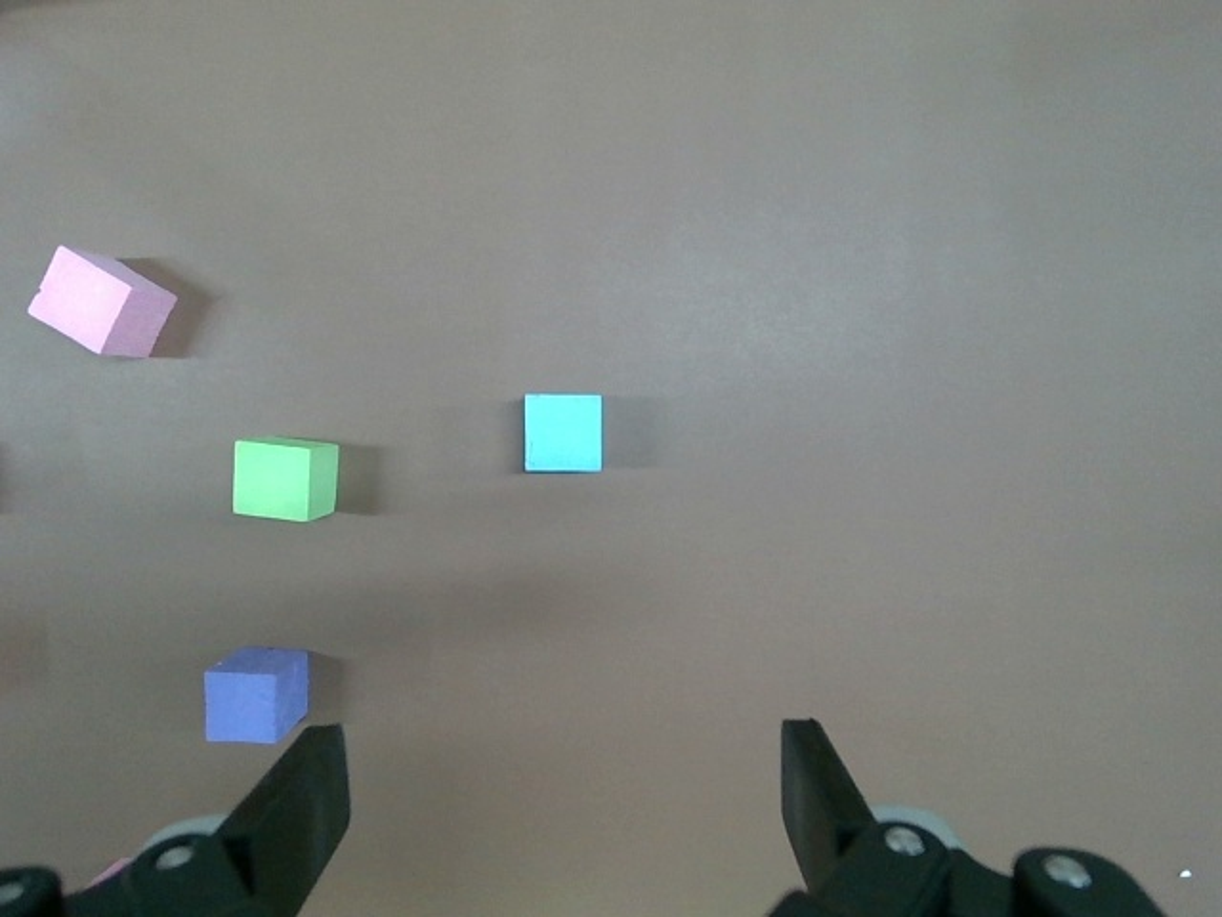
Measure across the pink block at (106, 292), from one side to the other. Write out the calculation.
True size: about 7.2 cm
Opposite edges: (82, 344), (121, 263)
Apparent size = sqrt((121 - 82)^2 + (344 - 263)^2) = 90 px
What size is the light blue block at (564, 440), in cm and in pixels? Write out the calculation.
True size: about 5.8 cm
Opposite edges: (564, 394), (564, 470)
Apparent size = 470 - 394 = 76 px
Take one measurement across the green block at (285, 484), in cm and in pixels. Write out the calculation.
True size: about 6.3 cm
Opposite edges: (283, 518), (288, 438)
Apparent size = sqrt((288 - 283)^2 + (518 - 438)^2) = 80 px
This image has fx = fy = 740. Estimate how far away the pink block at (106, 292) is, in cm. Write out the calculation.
Depth = focal length * true size / apparent size = 740 * 7.2 / 90 = 59.2 cm
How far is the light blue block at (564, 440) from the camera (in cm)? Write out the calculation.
Depth = focal length * true size / apparent size = 740 * 5.8 / 76 = 56.5 cm
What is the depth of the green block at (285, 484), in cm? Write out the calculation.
Depth = focal length * true size / apparent size = 740 * 6.3 / 80 = 58.3 cm
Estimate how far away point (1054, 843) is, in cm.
65.6
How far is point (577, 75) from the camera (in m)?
0.601
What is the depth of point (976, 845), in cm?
65.7
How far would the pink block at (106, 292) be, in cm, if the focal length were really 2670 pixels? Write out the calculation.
Depth = focal length * true size / apparent size = 2670 * 7.2 / 90 = 213.6 cm
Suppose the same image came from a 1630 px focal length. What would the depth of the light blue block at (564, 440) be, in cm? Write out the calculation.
Depth = focal length * true size / apparent size = 1630 * 5.8 / 76 = 124.4 cm
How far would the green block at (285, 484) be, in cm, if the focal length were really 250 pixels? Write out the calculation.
Depth = focal length * true size / apparent size = 250 * 6.3 / 80 = 19.7 cm
